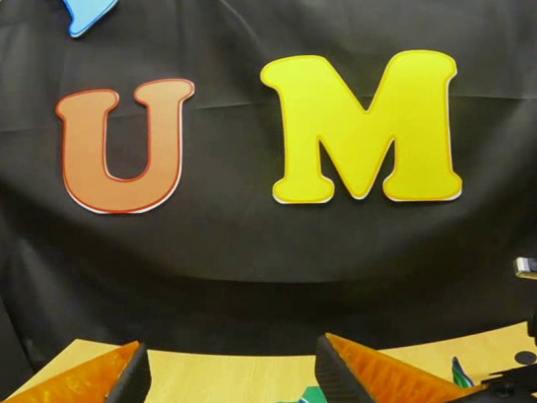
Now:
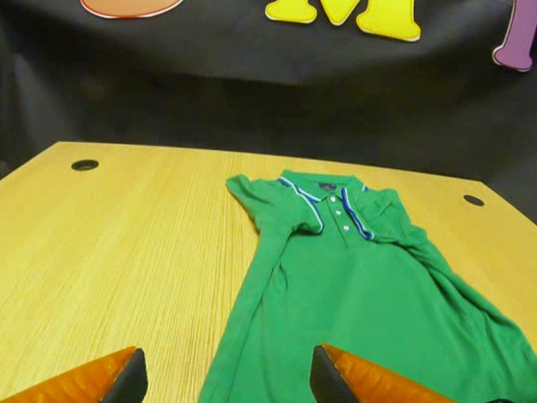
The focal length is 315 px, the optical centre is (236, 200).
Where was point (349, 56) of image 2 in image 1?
[380, 237]
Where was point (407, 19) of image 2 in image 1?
[445, 170]
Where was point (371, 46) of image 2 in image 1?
[405, 218]
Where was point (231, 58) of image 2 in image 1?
[242, 259]
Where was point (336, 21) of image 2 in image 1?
[359, 193]
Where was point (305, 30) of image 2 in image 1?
[324, 211]
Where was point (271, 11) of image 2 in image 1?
[280, 192]
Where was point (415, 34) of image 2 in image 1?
[456, 189]
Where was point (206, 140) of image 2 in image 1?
[229, 341]
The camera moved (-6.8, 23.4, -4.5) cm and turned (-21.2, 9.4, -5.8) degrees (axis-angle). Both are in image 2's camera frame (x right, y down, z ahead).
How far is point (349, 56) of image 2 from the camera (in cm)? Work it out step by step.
In image 1: (380, 237)
Lens distortion: too large to triangulate
Depth by eye ≈ 55.4 cm
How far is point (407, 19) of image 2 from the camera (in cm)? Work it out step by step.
In image 1: (445, 170)
Lens distortion: too large to triangulate
Depth by eye ≈ 48.5 cm
